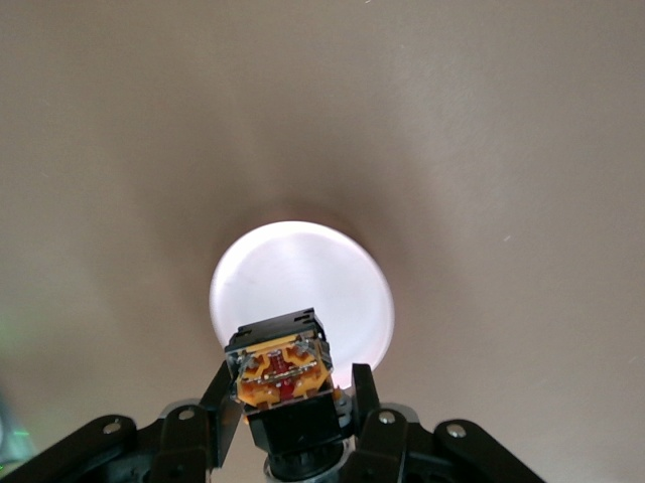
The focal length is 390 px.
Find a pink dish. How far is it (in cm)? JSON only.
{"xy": [302, 295], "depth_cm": 39.3}
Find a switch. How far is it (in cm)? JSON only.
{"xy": [281, 371], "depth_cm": 13.3}
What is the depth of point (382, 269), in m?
0.377
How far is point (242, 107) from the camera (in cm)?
36.8
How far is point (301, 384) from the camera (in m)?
0.132
